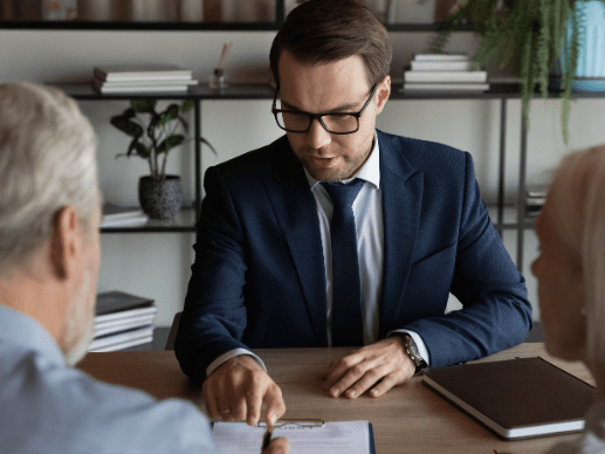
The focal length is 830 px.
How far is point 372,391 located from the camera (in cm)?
143

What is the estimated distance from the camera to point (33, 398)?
28.9 inches

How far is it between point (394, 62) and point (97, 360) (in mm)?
1988

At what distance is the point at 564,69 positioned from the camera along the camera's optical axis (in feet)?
8.96

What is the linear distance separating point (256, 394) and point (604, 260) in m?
0.68

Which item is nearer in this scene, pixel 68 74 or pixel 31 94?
pixel 31 94

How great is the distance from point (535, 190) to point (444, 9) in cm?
78

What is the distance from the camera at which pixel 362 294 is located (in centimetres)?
186

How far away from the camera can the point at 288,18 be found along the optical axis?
177 centimetres

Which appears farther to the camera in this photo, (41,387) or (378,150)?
(378,150)

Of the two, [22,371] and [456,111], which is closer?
[22,371]

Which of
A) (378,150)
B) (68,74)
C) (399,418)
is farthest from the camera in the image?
(68,74)

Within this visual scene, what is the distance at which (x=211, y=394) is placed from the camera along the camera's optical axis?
140cm

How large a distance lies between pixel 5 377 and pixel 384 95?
124 cm

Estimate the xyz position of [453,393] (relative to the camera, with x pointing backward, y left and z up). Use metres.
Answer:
(-1.40, -0.26, -0.28)

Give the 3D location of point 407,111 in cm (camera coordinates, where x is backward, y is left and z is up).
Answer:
(-323, -41, 45)

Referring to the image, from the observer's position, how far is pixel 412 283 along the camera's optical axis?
1.85m

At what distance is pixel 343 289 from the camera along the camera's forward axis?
1.80 m

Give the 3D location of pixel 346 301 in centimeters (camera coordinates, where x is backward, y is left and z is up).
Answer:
(-180, -10, -16)

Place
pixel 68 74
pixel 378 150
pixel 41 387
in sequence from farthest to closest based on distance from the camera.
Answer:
pixel 68 74 > pixel 378 150 > pixel 41 387

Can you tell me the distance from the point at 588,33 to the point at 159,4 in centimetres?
159

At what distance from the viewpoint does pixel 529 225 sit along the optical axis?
10.2ft

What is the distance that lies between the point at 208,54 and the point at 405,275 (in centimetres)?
171
